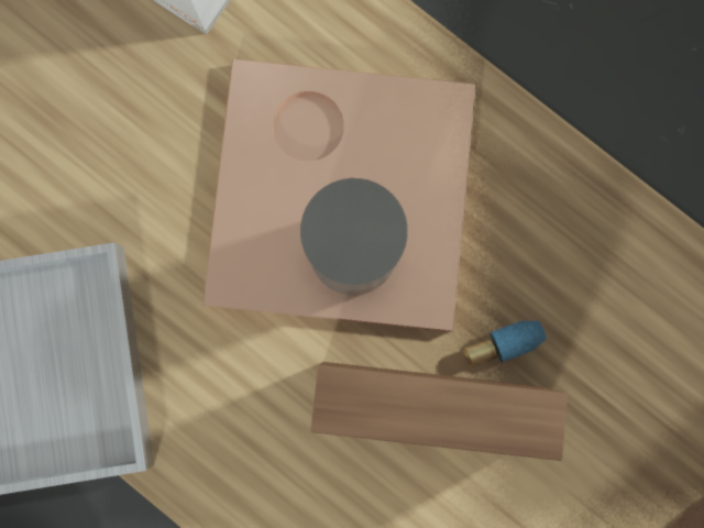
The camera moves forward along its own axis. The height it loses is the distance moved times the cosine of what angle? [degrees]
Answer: 5
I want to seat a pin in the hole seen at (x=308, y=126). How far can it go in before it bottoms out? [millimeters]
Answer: 5
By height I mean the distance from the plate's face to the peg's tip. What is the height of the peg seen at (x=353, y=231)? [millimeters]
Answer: 69
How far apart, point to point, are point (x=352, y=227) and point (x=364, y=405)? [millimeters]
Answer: 67
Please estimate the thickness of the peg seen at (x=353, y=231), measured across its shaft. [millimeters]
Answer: 39
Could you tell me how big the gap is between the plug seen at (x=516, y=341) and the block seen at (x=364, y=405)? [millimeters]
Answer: 5
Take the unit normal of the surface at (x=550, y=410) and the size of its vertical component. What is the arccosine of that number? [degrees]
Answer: 0
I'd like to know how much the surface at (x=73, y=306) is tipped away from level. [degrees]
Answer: 0
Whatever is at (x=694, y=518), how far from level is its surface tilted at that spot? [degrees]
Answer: 90
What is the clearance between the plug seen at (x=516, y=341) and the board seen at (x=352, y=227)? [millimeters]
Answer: 9
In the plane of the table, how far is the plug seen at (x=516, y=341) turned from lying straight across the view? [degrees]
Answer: 20
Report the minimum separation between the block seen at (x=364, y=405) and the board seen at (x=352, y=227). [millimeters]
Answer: 19
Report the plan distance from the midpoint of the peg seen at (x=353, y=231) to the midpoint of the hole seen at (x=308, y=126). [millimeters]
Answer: 59
